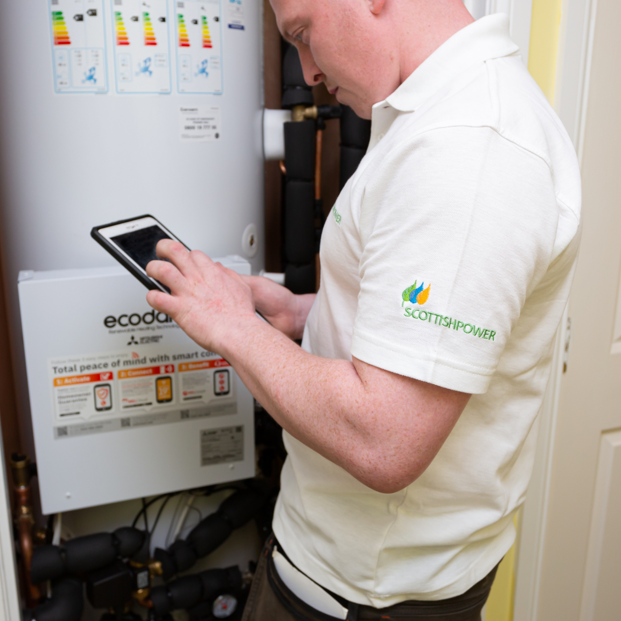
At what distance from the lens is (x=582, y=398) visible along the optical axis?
1218 mm

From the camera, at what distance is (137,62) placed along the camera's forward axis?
94cm

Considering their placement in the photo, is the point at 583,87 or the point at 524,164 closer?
the point at 524,164

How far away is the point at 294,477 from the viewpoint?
0.83 m

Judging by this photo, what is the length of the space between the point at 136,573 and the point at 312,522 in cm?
58

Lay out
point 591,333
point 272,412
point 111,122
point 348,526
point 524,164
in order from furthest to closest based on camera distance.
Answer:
1. point 591,333
2. point 111,122
3. point 348,526
4. point 272,412
5. point 524,164

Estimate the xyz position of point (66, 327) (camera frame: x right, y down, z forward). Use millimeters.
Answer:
(-398, 28, 951)

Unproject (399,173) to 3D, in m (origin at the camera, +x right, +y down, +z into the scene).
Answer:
(0.08, -0.12, 0.52)

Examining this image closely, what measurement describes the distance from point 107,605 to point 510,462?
2.74 feet

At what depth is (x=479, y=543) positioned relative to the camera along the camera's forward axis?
0.77 m

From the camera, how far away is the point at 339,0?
2.01 feet

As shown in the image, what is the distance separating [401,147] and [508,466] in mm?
425

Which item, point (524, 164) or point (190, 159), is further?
point (190, 159)

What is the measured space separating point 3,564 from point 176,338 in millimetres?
422

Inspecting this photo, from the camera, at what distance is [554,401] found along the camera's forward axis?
118 cm

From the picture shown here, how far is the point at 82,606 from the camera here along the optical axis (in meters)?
1.10

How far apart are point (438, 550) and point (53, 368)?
66 centimetres

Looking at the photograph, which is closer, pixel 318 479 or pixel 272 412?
pixel 272 412

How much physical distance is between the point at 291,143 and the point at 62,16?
468 mm

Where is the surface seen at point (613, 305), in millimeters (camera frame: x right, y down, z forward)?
(607, -11, 1192)

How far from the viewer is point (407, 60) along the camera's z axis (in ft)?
2.03

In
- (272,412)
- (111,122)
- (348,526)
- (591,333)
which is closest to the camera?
(272,412)

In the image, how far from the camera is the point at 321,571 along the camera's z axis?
2.52ft
